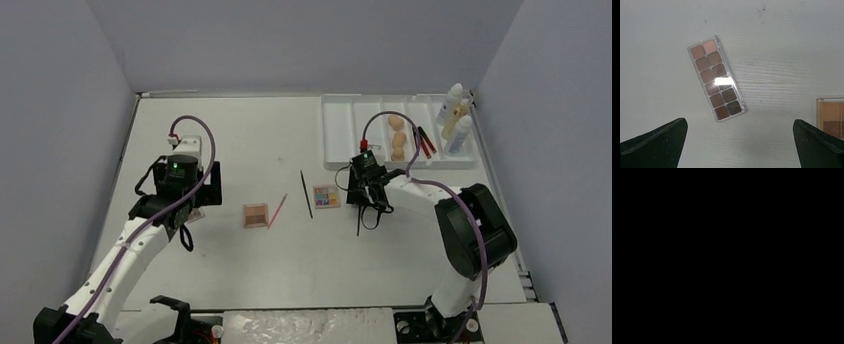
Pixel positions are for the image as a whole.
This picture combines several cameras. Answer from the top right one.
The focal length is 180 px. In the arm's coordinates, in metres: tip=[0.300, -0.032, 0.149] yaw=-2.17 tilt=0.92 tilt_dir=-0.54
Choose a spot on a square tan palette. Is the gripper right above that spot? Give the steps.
Square tan palette: at (841, 120)
Going straight down, the gripper lands at: (749, 116)
Gap right in the image: about 0.136 m
Gap up in the image: about -0.004 m
Image right, in the arm's axes = (cos(yaw), sin(yaw)) = (cos(-2.17), sin(-2.17)) = (-0.564, -0.826)
Image up, in the arm's axes = (-sin(yaw), cos(yaw)) = (0.826, -0.564)
Move = gap right * image right + gap up * image up = 0.136 * (-0.564, -0.826) + (-0.004) * (0.826, -0.564) = (-0.080, -0.110) m
Goal = tip + move = (0.300, -0.032) + (-0.080, -0.110) = (0.220, -0.142) m
Length of the move = sqrt((-0.080)^2 + (-0.110)^2) = 0.136 m
Lined up (within 0.02 m)? 0.136 >= 0.02, so no
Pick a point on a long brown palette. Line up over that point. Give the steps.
Long brown palette: at (717, 78)
Going straight down, the gripper lands at: (749, 116)
Gap right in the image: about -0.051 m
Gap up in the image: about 0.059 m
Image right, in the arm's axes = (cos(yaw), sin(yaw)) = (cos(-2.17), sin(-2.17)) = (-0.564, -0.826)
Image up, in the arm's axes = (-sin(yaw), cos(yaw)) = (0.826, -0.564)
Move = gap right * image right + gap up * image up = -0.051 * (-0.564, -0.826) + 0.059 * (0.826, -0.564) = (0.077, 0.009) m
Goal = tip + move = (0.300, -0.032) + (0.077, 0.009) = (0.377, -0.023) m
Length of the move = sqrt(0.077^2 + 0.009^2) = 0.078 m
Lined up before the move (within 0.02 m)? 0.078 >= 0.02, so no
